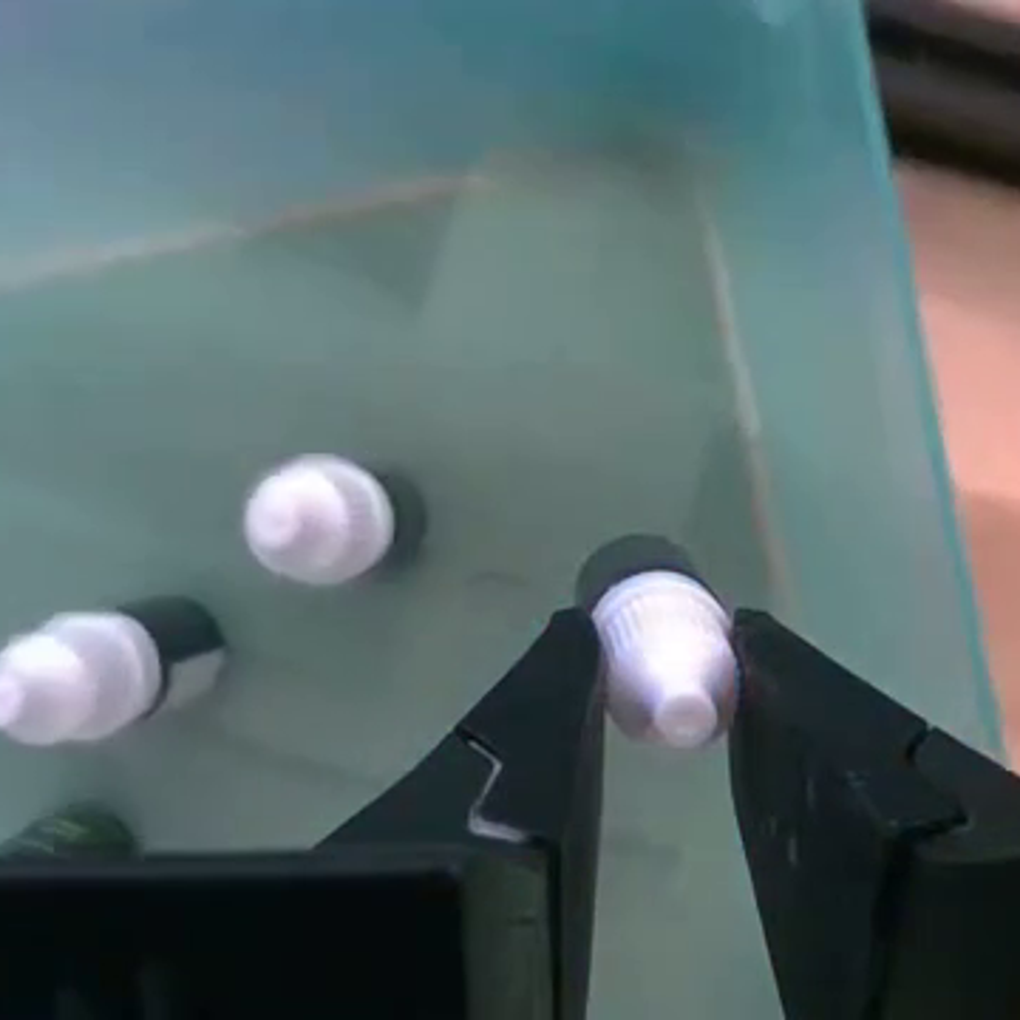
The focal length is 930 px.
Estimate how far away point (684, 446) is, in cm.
16.3
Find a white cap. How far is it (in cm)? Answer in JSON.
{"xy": [318, 508], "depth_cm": 12.3}
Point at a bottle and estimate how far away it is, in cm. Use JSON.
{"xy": [117, 664], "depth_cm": 12.9}
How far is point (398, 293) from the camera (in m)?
0.17
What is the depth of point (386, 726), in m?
0.16
